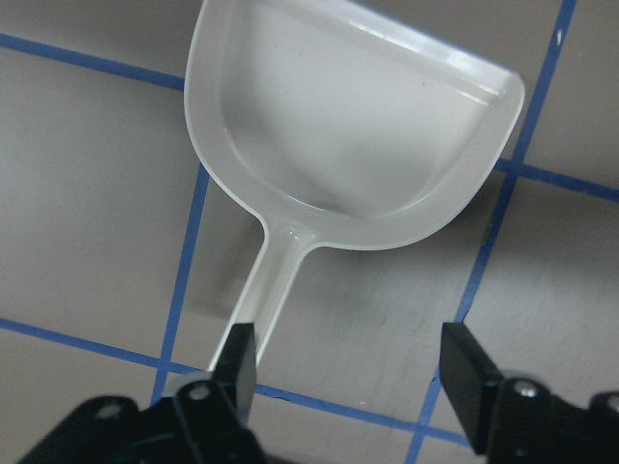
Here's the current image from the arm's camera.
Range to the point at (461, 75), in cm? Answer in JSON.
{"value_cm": 33.9}

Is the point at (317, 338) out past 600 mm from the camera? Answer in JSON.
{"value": false}

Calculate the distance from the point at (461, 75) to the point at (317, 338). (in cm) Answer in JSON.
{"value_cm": 24.1}

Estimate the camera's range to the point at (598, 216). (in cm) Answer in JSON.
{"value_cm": 36.1}

